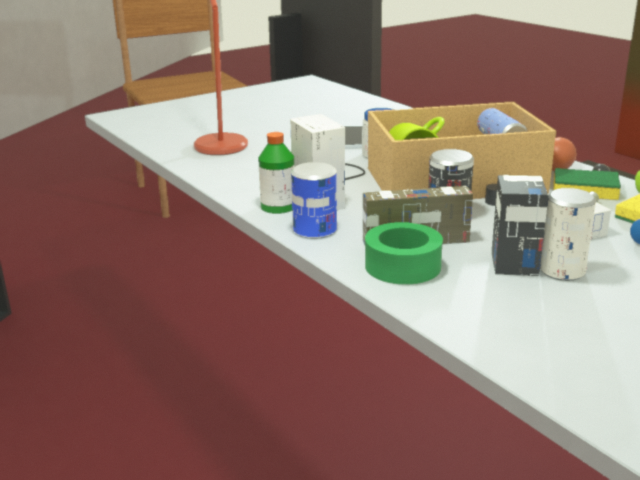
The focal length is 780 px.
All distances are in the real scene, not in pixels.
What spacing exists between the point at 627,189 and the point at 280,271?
141.1 cm

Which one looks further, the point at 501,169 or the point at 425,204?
the point at 501,169

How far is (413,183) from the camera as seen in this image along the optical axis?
4.570ft

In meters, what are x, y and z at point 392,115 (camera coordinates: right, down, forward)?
(0.143, -0.246, 1.538)

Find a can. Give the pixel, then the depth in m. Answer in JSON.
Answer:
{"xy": [314, 200], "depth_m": 1.249}

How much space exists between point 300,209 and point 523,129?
45.9 centimetres

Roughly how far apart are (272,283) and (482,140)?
1322 millimetres

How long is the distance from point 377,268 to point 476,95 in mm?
3776

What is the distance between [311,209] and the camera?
49.46 inches

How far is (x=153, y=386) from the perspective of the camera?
2070mm

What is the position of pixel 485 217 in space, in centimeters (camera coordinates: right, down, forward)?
(28.7, -3.9, 135.0)

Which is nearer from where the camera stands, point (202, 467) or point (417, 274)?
point (417, 274)

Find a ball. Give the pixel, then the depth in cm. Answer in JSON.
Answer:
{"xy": [563, 154], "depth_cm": 150.6}

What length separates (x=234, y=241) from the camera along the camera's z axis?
2884 millimetres

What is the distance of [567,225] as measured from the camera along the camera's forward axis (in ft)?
3.597

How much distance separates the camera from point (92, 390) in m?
2.059

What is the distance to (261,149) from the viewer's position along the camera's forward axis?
5.602 ft

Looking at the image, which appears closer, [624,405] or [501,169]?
[624,405]

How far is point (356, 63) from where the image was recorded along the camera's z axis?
3.407 metres
